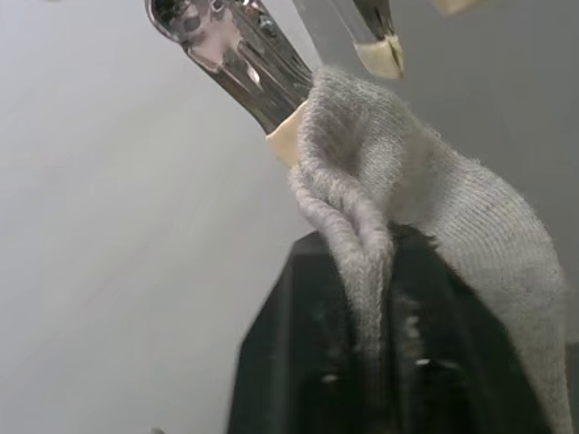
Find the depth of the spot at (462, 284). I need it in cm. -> Depth: 7.2 cm.
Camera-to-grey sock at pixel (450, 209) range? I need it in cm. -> It's about 10.5 cm away.
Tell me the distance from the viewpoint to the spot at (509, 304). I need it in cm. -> I'd say 9.8 cm.
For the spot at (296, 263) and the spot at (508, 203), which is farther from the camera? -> The spot at (508, 203) sits farther back.
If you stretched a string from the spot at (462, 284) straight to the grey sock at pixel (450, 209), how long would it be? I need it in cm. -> It's about 3.5 cm.
